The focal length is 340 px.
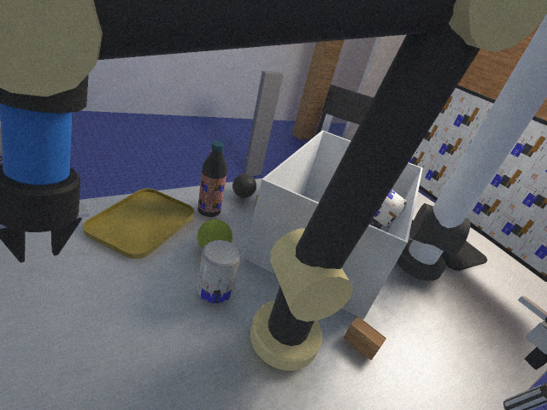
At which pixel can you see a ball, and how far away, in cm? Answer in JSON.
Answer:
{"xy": [244, 185], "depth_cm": 97.1}

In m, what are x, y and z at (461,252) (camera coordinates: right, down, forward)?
(0.563, 0.142, 1.011)

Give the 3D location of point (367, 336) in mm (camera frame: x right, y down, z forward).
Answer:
(178, 249, 638)

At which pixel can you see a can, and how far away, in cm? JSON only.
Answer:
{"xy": [218, 271], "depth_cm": 62.3}

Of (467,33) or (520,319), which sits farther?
(520,319)

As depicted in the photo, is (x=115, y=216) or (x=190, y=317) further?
(x=115, y=216)

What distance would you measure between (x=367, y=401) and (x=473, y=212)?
2.089 feet

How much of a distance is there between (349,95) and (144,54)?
2.319 metres

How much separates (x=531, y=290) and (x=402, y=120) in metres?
0.869

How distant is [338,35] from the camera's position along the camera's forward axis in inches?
12.60

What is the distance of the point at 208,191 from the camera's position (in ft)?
2.827

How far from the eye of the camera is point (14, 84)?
251 mm

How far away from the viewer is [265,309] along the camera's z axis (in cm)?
64.9

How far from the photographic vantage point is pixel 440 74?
0.357 metres

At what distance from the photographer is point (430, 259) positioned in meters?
0.872

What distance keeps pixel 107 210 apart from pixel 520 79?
0.923m

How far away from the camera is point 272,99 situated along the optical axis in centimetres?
249.3

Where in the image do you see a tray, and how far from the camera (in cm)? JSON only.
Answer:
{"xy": [138, 223], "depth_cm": 82.0}

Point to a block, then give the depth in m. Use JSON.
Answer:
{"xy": [364, 337], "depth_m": 0.641}

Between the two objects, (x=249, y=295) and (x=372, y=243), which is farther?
(x=249, y=295)

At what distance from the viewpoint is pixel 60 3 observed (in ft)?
0.760
